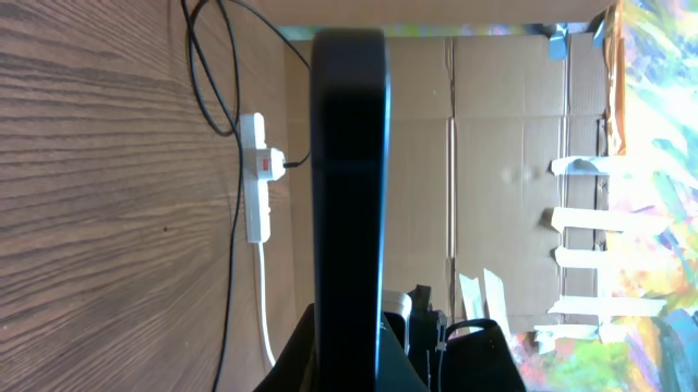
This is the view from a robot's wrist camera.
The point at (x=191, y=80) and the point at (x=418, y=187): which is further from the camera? The point at (x=418, y=187)
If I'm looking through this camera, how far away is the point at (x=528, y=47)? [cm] Approx. 93.1 cm
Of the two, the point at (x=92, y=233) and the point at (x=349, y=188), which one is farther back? The point at (x=92, y=233)
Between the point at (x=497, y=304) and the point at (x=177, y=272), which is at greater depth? The point at (x=497, y=304)
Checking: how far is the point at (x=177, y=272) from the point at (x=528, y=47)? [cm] Approx. 99.0 cm
